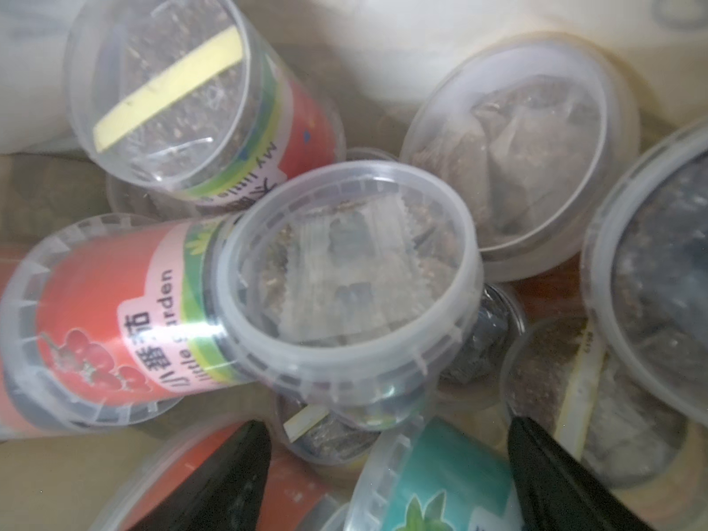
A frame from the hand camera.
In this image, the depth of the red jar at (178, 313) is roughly 8.0 cm.
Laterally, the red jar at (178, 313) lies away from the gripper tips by 5.7 cm left.
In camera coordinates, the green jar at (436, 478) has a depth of 9.6 cm.
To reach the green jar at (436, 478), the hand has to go right.
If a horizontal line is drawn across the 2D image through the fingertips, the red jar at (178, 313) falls above it.
